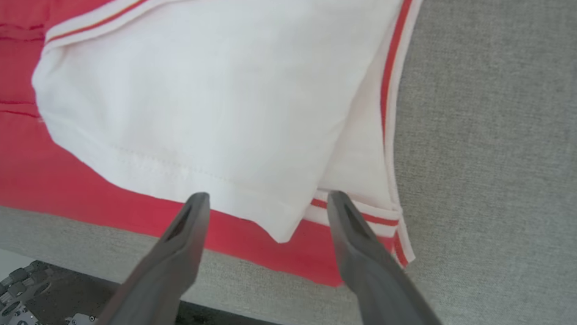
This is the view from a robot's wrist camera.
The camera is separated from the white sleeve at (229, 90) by 12.4 cm.
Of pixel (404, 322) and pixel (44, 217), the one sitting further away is pixel (44, 217).
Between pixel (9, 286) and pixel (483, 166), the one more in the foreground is pixel (483, 166).
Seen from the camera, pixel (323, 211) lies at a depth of 14.4 cm.
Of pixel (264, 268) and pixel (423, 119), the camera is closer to pixel (423, 119).
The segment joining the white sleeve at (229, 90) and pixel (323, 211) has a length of 7.0 cm.
